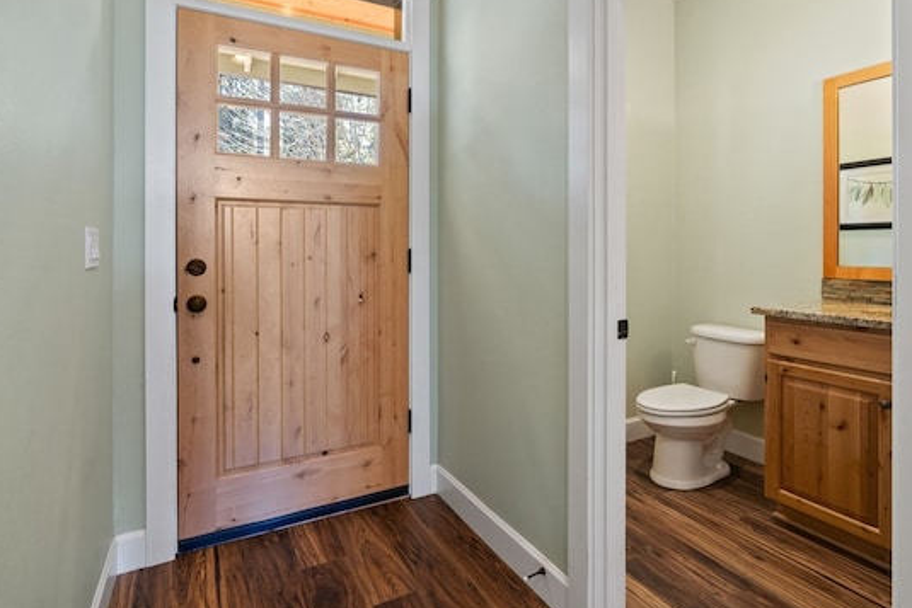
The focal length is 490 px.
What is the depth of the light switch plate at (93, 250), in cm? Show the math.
Edge pixels: (91, 226), (91, 270)
Actual size ≈ 12.7 cm
Size in the image = 270 - 226 = 44 px
Depth = focal length * actual size / size in the image = 490 * 12.7 / 44 = 141.4 cm
